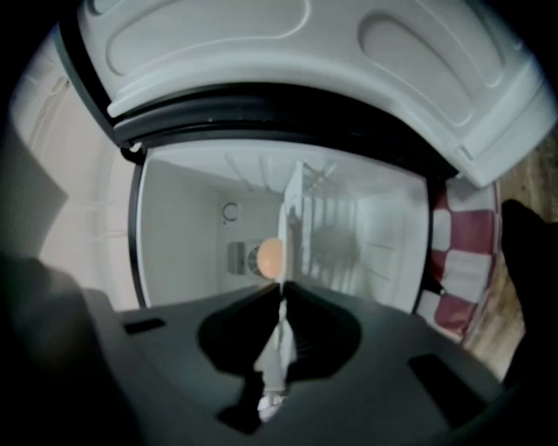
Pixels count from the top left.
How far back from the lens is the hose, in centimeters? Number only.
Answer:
not in this picture
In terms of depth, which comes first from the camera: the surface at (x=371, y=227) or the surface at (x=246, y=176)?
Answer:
surface at (x=246, y=176)
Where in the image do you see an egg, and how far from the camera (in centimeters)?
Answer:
(x=271, y=257), 14.9 centimeters
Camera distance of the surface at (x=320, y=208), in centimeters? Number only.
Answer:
33.2
